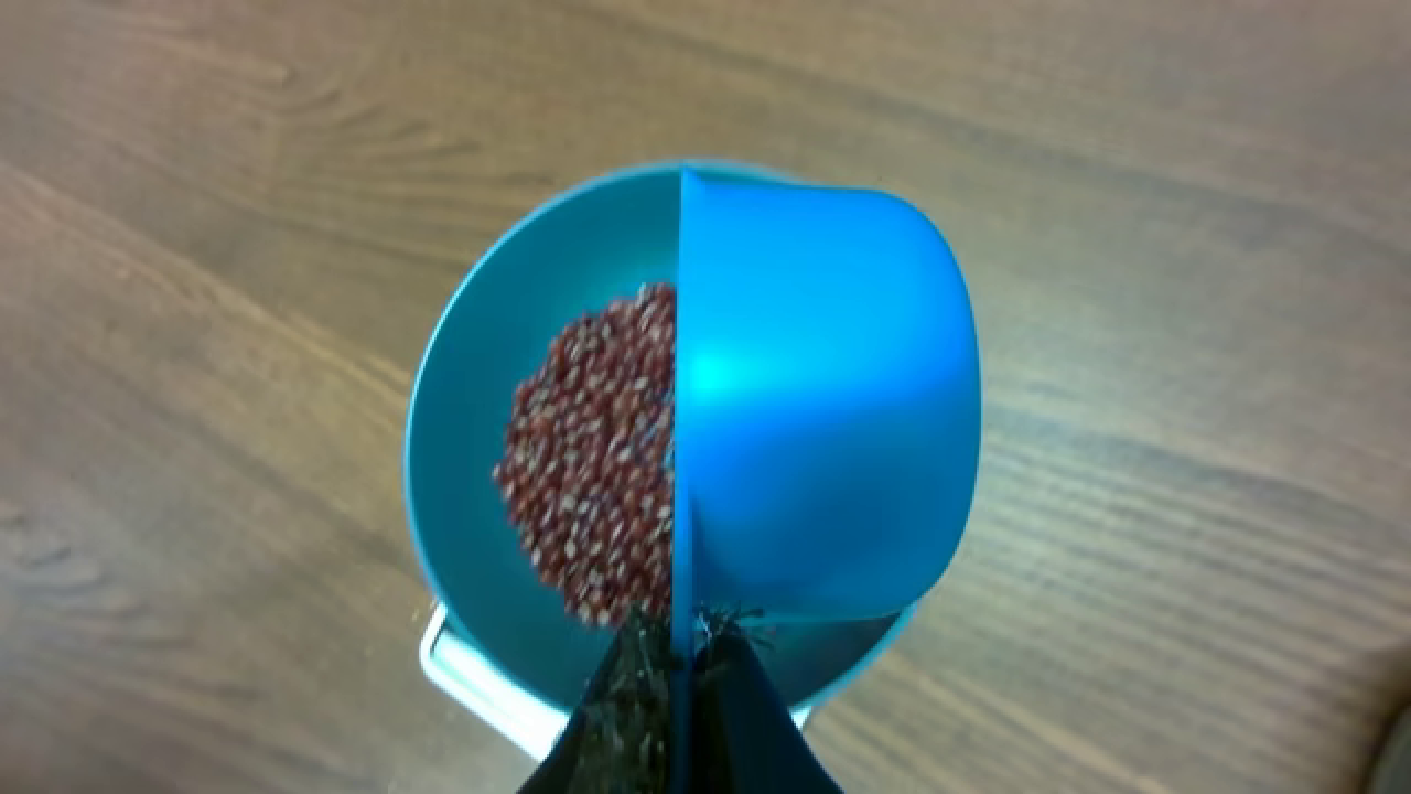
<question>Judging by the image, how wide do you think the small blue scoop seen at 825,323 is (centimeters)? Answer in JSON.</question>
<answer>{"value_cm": 4.4}</answer>
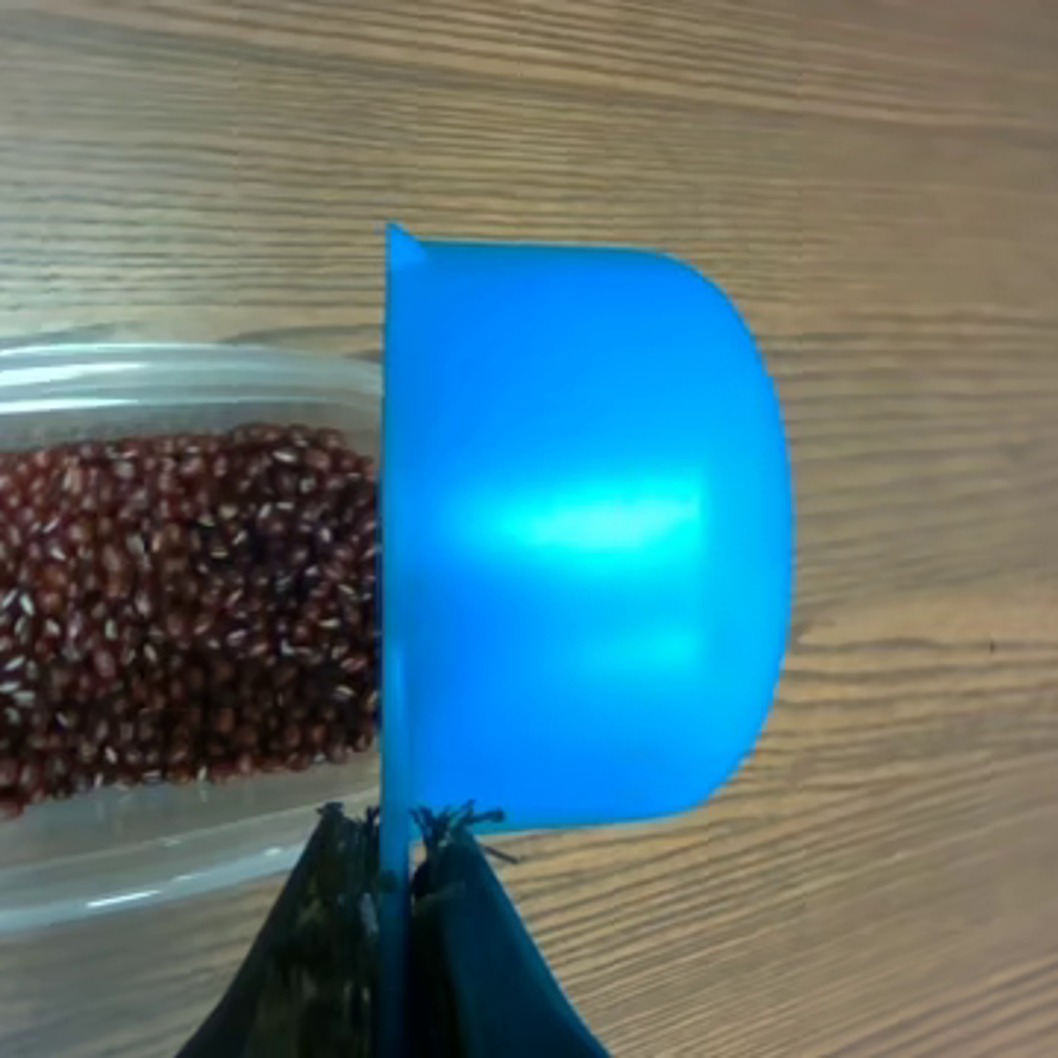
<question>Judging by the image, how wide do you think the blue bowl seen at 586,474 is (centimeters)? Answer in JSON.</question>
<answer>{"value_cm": 4.5}</answer>
